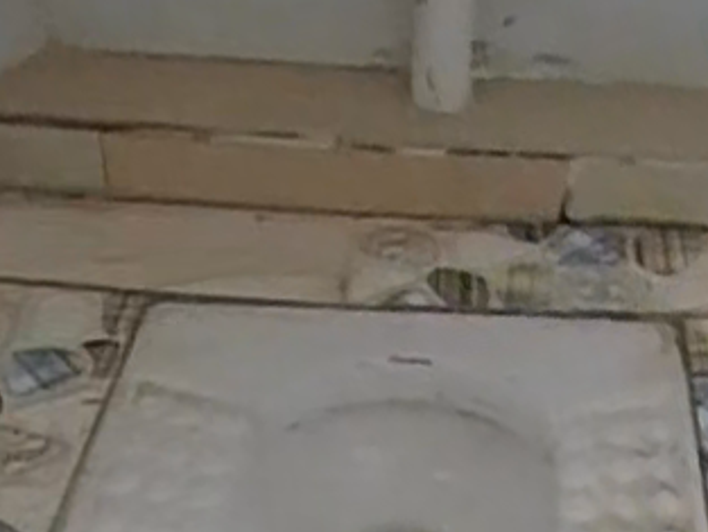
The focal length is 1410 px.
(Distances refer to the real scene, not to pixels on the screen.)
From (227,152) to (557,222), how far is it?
0.953 ft

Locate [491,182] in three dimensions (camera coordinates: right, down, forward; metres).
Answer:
(0.118, -0.071, 1.201)

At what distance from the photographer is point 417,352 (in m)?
1.062

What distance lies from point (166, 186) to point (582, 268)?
0.348 meters

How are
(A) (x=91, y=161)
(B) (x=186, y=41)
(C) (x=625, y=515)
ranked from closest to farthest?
(C) (x=625, y=515), (A) (x=91, y=161), (B) (x=186, y=41)

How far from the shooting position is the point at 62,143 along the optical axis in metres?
1.146

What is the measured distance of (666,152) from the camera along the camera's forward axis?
1.178 m

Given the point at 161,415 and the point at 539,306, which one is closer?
the point at 161,415

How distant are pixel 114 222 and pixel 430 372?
0.298 metres

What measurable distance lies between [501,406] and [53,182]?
0.418 m

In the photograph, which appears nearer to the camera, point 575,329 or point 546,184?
point 575,329

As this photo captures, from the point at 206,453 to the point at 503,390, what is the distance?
0.227 meters

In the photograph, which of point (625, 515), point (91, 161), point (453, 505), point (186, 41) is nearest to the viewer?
point (625, 515)

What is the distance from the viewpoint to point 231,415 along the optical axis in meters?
0.987

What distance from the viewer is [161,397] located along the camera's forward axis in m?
0.990

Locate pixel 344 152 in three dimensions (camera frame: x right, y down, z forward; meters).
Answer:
(-0.007, -0.094, 1.177)

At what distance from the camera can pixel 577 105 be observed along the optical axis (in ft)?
4.081

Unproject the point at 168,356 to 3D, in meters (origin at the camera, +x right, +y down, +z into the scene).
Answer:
(-0.135, 0.066, 1.055)

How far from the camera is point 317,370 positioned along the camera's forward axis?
3.436ft

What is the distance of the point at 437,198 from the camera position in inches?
46.92

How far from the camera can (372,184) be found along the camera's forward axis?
118.7 centimetres

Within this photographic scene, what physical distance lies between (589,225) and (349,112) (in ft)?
0.762

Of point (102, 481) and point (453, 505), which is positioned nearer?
point (102, 481)
